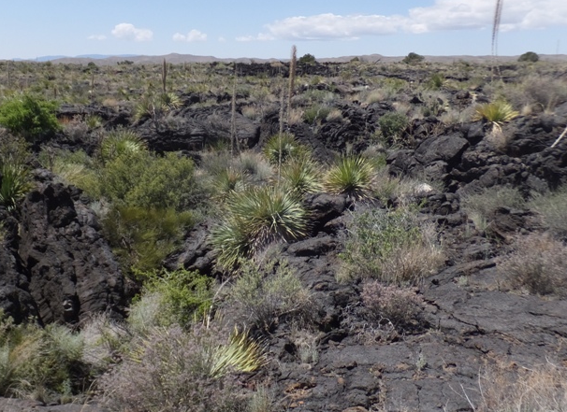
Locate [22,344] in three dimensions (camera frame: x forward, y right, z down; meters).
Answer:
(6.30, -3.13, 1.67)

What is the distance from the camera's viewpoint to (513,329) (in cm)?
575

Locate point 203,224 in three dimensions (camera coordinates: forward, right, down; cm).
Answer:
(1088, -163, 38)

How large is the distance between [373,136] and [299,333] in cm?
1237

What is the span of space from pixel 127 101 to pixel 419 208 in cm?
1970

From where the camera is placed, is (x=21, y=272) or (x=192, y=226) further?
(x=192, y=226)

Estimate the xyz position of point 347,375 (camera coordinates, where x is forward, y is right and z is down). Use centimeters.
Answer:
(515, 61, 162)

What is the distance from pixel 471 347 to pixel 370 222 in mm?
3404

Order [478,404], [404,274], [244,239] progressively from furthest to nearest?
1. [244,239]
2. [404,274]
3. [478,404]

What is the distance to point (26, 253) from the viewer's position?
8710mm

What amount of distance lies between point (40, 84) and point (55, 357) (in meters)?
28.5

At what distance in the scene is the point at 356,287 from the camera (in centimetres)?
705

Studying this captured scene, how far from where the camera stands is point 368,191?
447 inches

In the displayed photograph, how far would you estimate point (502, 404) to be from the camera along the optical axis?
390cm

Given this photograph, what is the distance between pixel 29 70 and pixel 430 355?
45.3 metres

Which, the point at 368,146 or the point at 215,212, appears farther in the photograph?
the point at 368,146

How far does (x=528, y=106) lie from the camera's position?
15.1m

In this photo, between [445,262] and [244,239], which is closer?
[445,262]

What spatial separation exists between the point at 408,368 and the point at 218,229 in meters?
5.58

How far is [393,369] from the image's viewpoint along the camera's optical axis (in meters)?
5.15

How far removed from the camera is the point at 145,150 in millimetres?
14333

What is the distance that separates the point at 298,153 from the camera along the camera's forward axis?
15382 mm

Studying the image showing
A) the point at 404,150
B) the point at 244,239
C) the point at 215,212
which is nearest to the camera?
the point at 244,239
